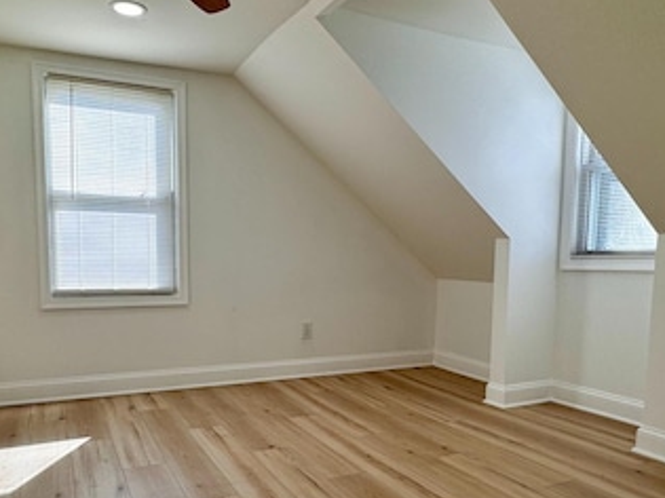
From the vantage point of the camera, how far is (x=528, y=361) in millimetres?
3341

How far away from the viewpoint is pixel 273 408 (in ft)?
10.1

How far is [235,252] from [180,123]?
37.7 inches

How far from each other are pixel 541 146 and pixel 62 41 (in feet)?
9.89

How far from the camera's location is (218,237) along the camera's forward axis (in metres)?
3.69

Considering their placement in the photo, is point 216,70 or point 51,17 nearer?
point 51,17

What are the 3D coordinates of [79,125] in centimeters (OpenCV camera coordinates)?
(-166, -77, 334)

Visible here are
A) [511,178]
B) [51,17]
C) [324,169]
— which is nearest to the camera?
[51,17]

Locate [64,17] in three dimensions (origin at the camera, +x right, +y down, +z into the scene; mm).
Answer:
(-1453, -1203, 2828)

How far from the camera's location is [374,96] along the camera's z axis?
3066 mm

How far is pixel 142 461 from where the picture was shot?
86.7 inches

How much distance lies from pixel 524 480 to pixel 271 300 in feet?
7.38

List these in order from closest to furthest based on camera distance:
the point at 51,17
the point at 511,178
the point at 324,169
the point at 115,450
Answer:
the point at 115,450
the point at 51,17
the point at 511,178
the point at 324,169

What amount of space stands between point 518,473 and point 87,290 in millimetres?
2779

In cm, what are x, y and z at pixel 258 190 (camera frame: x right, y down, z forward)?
(-58, -40, 386)

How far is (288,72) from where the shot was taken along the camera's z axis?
11.2 feet

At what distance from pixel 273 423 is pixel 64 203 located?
6.39 ft

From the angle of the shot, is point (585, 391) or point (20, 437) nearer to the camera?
point (20, 437)

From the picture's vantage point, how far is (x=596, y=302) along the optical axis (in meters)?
3.23

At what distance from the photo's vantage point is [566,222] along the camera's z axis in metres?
3.45

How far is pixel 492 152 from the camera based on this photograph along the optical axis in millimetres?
3302

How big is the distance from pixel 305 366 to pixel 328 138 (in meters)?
1.72

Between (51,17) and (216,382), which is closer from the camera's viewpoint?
(51,17)
